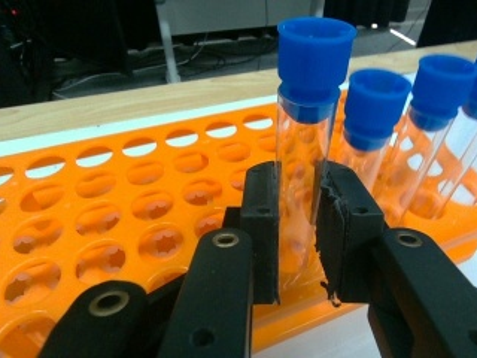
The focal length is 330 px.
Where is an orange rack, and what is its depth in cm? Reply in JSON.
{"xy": [96, 208], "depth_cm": 14.2}
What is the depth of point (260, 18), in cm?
159.7
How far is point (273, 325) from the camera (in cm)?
12.9
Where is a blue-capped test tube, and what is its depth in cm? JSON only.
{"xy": [379, 88], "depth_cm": 8.6}
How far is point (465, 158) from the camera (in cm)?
12.1
